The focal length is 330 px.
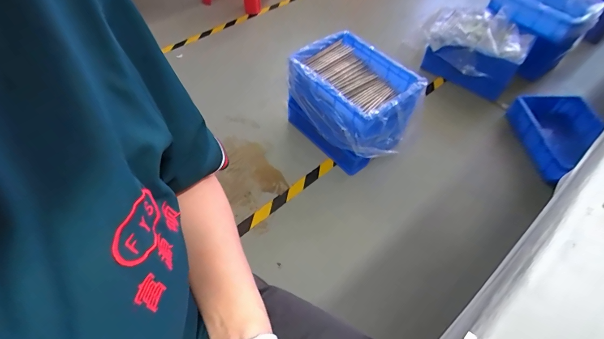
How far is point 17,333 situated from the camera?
145mm

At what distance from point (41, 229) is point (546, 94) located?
157.8 cm

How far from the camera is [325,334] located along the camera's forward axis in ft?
1.438

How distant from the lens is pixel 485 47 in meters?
1.342

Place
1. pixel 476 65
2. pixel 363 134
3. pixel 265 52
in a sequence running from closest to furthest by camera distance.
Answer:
pixel 363 134 → pixel 476 65 → pixel 265 52

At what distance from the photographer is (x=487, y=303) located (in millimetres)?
284

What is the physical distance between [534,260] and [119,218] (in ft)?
1.092

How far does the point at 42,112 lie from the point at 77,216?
52 millimetres

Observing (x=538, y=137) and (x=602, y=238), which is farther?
(x=538, y=137)

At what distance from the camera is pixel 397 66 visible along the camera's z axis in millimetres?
1115

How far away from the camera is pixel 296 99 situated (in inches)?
46.38

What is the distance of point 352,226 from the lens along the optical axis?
5.160ft

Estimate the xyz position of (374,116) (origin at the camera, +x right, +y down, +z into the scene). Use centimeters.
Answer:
(22.2, -16.3, 101.2)

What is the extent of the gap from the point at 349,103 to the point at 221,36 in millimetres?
1227

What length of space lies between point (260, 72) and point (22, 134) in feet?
6.142

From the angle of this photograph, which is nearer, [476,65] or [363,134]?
[363,134]

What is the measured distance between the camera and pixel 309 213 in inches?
65.17

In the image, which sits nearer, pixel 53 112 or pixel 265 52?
pixel 53 112

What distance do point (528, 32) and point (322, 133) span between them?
3.212ft

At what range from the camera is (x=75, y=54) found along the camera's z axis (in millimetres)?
167

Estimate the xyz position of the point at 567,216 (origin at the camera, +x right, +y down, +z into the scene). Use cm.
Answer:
(25.3, 4.5, 31.4)

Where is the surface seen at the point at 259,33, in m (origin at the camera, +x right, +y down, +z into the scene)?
(-0.244, -0.783, 1.902)

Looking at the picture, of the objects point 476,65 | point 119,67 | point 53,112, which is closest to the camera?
point 53,112
